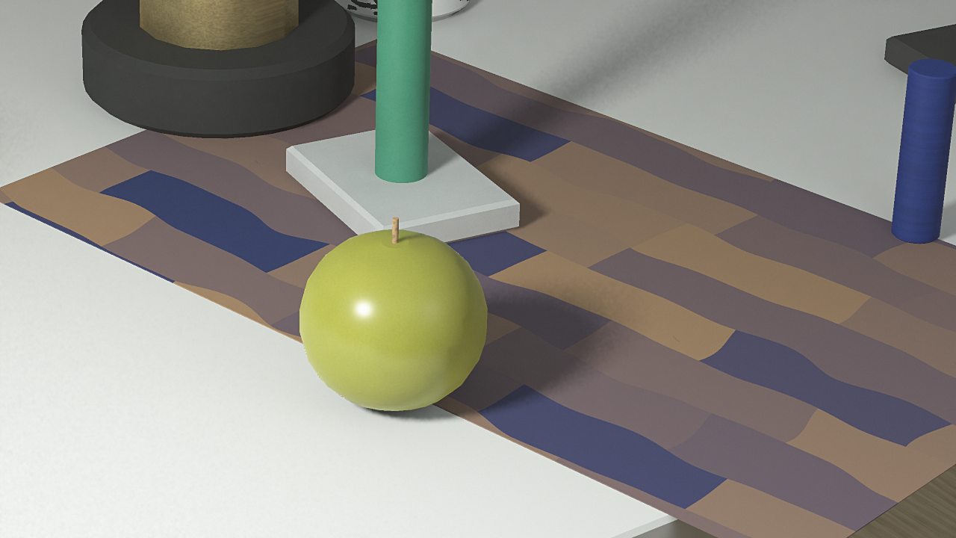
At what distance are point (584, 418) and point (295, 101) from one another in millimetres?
292

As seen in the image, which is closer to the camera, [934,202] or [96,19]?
[934,202]

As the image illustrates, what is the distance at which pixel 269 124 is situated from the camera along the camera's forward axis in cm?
135.1

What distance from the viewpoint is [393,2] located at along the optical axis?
1242 mm

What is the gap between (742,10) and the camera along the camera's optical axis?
4.986ft

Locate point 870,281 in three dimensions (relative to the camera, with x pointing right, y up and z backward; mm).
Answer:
(169, -5, -1242)

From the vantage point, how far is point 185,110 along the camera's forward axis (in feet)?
4.403

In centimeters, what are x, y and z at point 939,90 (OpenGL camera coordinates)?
(19.9, 7.7, -124.2)

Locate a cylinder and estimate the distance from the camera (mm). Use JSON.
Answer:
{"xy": [924, 151], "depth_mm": 1255}

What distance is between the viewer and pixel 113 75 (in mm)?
1353

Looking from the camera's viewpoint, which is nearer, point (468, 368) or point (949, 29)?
point (468, 368)

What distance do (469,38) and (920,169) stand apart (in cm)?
30.0

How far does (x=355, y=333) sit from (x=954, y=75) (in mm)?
313

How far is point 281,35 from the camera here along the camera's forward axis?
4.499 ft

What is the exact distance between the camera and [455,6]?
1.492 metres

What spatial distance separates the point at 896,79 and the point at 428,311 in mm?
433

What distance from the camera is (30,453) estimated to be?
3.583 ft

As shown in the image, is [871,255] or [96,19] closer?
[871,255]
